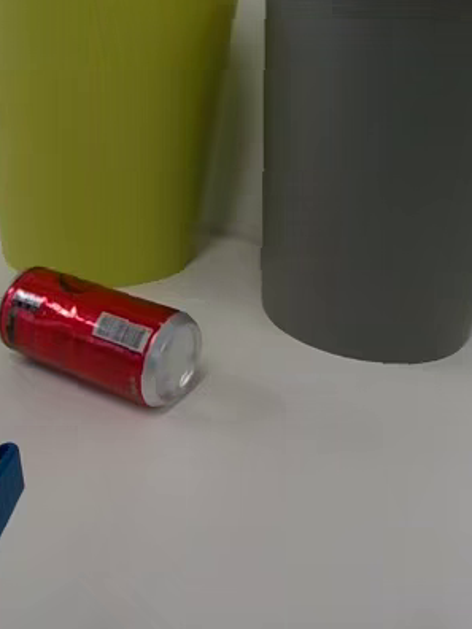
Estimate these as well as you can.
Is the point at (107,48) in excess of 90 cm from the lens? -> No
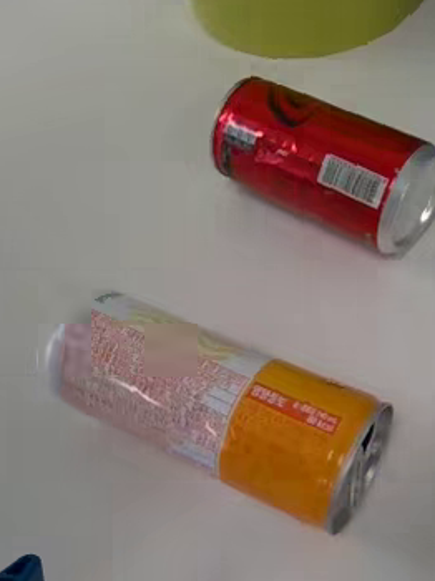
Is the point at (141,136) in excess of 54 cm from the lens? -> No
